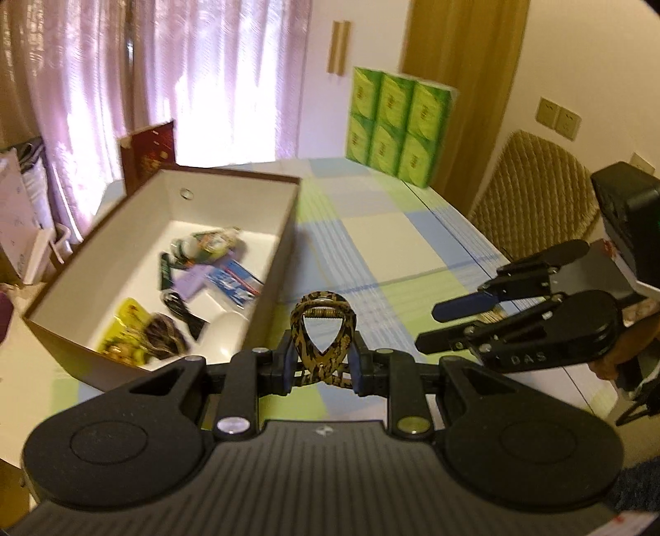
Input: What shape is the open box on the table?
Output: Rectangular
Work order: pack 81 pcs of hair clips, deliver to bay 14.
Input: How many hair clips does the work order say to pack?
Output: 81 pcs
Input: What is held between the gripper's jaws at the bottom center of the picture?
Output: It is a hair claw clip with a dark and yellowish animal-print pattern.
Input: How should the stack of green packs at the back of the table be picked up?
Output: Grip the sides gently, without crushing it
Input: Give me the range from the camera to the surface at [239, 48]. A rough figure will do. Answer in a sentence.
Output: The surface at [239, 48] appears at a camera distance of 1137 mm.
Input: Nearer to camera: the surface at [95, 140], or the surface at [444, 231]? Answer in a sentence.
Output: In the depth comparison of the surface at [95, 140] and the surface at [444, 231], the closer one is the surface at [444, 231].
Input: So which is further, the surface at [358, 271] or the surface at [159, 56]? Answer in a sentence.
Output: Between the surface at [358, 271] and the surface at [159, 56], the more distant from the lens is the surface at [159, 56].
Input: The brown box @ [285, 222] is how far from the camera? A rough figure will do. Answer in a sentence.
Output: The z-distance from the camera to the brown box @ [285, 222] is 371 mm.
